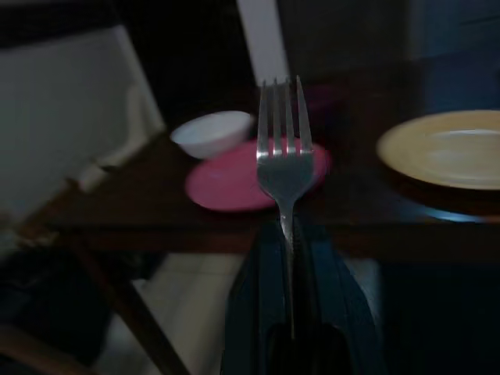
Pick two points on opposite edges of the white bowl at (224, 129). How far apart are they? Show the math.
True size ~ 14.7 cm
Opposite edges: (180, 147), (253, 118)
Apparent size = sqrt((253 - 180)**2 + (147 - 118)**2) = 79 px
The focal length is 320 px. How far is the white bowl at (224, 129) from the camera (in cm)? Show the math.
Distance = focal length * true size / apparent size = 320 * 14.7 / 79 = 59.5 cm
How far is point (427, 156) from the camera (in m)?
0.357
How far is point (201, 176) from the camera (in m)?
0.477
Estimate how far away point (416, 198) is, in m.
0.310
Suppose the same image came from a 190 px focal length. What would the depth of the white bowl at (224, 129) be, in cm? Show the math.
Distance = focal length * true size / apparent size = 190 * 14.7 / 79 = 35.4 cm
